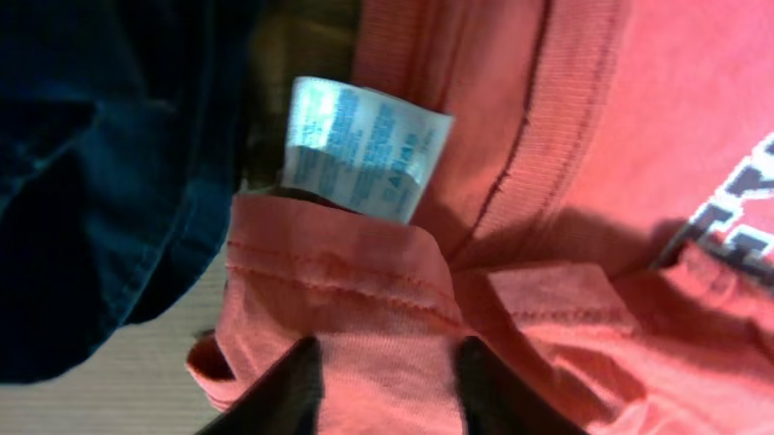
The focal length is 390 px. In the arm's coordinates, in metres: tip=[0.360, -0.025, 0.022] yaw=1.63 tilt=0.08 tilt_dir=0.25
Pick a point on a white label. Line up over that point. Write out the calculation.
White label: pixel (364, 144)
Where the gripper would land: (385, 357)
Gap right in the picture ~ -0.005 m
Gap up in the picture ~ 0.044 m
Picture right, in the arm's axes = (cos(yaw), sin(yaw)) = (cos(1.63), sin(1.63)) = (-0.059, 0.998)
Picture up, in the arm's axes = (-sin(yaw), cos(yaw)) = (-0.998, -0.059)
Move = gap right * picture right + gap up * picture up = -0.005 * (-0.059, 0.998) + 0.044 * (-0.998, -0.059) = (-0.044, -0.008) m
New position = tip + move = (0.360, -0.025) + (-0.044, -0.008) = (0.316, -0.033) m
Length of the move = sqrt((-0.044)**2 + (-0.008)**2) = 0.045 m
Lined up before the move (within 0.02 m)? 0.045 >= 0.02, so no
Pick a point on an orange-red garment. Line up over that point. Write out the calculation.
Orange-red garment: pixel (606, 164)
Where the gripper would land: (385, 357)
Gap right in the picture ~ 0.057 m
Gap up in the picture ~ 0.038 m
Picture right, in the arm's axes = (cos(yaw), sin(yaw)) = (cos(1.63), sin(1.63)) = (-0.059, 0.998)
Picture up, in the arm's axes = (-sin(yaw), cos(yaw)) = (-0.998, -0.059)
Move = gap right * picture right + gap up * picture up = 0.057 * (-0.059, 0.998) + 0.038 * (-0.998, -0.059) = (-0.041, 0.055) m
New position = tip + move = (0.360, -0.025) + (-0.041, 0.055) = (0.319, 0.030) m
Length of the move = sqrt((-0.041)**2 + 0.055**2) = 0.069 m
Lined up before the move (within 0.02 m)? 0.069 >= 0.02, so no
